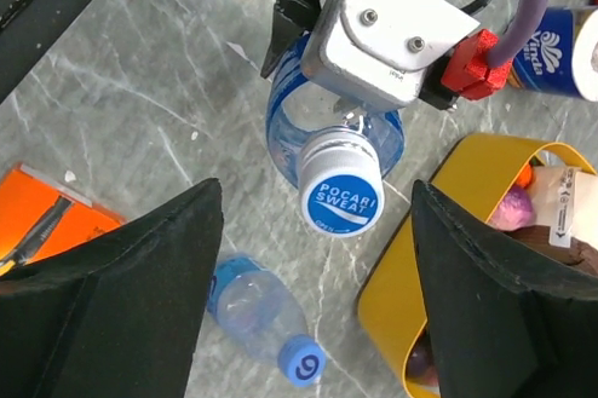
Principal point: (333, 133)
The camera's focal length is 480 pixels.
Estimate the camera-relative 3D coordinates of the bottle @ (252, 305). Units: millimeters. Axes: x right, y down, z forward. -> (-66, 143, 395)
